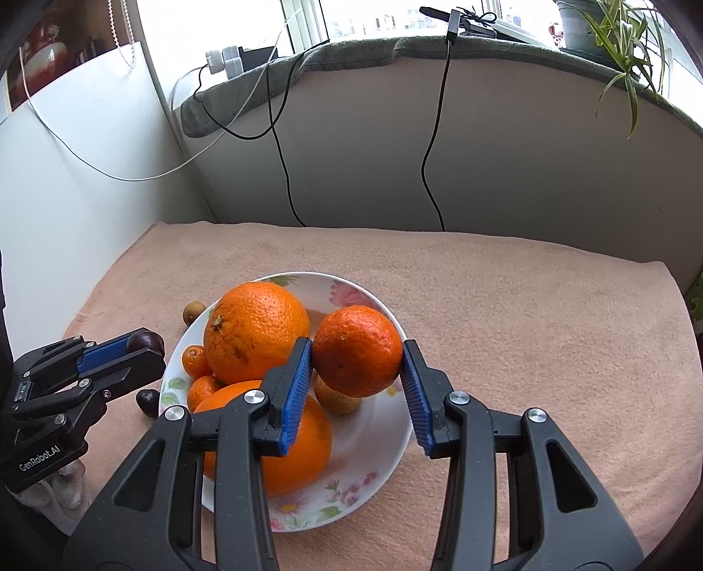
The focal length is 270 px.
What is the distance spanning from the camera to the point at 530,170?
0.28 metres

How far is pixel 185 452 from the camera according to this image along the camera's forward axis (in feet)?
0.17

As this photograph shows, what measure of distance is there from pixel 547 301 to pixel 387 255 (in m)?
0.15

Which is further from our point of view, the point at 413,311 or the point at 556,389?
the point at 413,311

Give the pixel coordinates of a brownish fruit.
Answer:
(338, 398)

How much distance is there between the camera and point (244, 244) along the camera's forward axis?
299 mm

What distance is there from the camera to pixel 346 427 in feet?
0.47

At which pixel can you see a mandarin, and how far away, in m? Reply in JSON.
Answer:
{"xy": [357, 349], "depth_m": 0.102}

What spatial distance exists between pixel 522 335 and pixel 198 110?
22.27 inches

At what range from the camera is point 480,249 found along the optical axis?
0.23 m

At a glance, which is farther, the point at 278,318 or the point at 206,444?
the point at 278,318

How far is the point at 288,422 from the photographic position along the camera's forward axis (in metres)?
0.07

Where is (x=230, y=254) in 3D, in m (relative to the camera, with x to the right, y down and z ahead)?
(-0.143, -0.027, 0.293)

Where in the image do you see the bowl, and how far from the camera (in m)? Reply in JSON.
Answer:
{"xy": [396, 439], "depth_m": 0.114}

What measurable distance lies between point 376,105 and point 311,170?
148mm

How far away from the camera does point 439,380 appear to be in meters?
0.09

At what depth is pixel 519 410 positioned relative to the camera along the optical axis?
13.0cm

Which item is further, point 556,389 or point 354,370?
point 556,389

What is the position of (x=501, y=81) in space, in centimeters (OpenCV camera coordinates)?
(17.4, -23.0, 21.9)

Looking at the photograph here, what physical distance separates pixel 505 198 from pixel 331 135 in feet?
0.86
